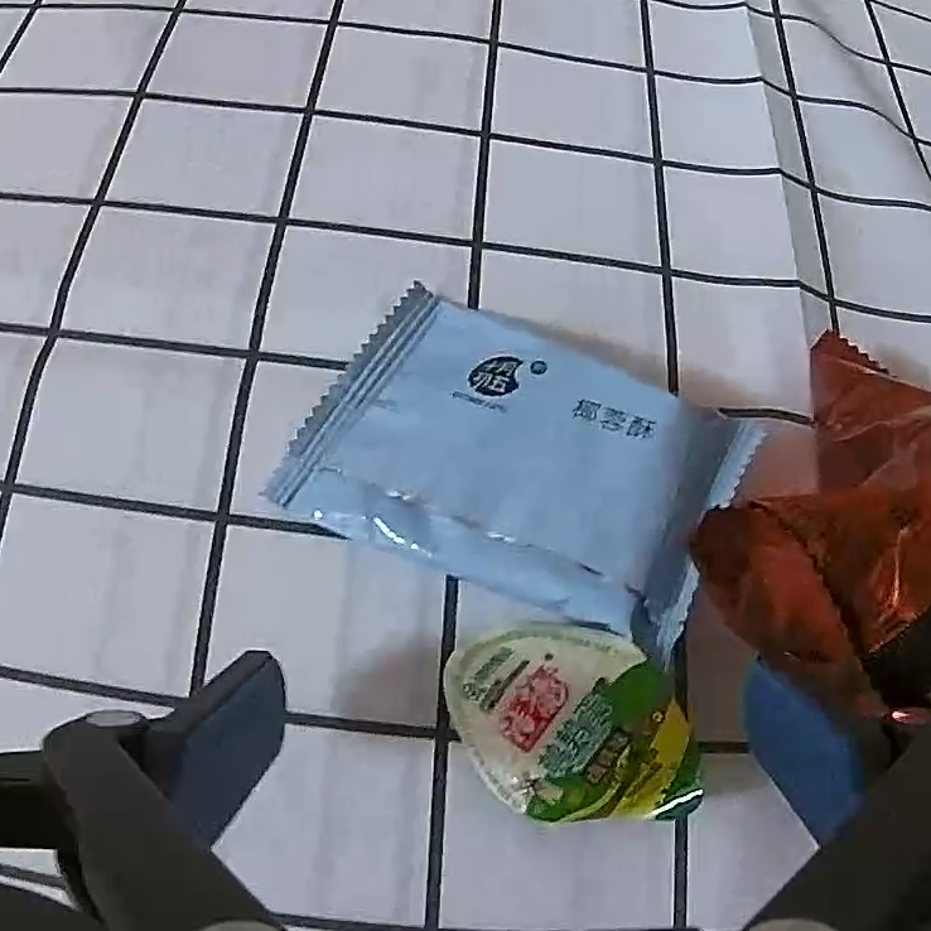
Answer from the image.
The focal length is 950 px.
- I'm wondering whether the small green packet seen at x=573, y=726 is less wide than 2.9 cm. (yes/no)
- no
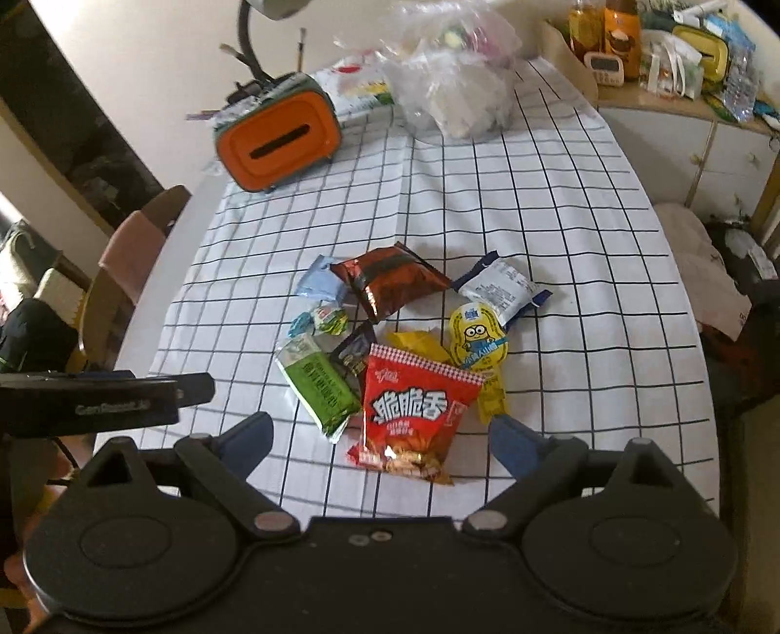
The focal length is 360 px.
- I'm wondering whether the green packet seen at x=323, y=392 is less wide than 1.8 cm. (yes/no)
- no
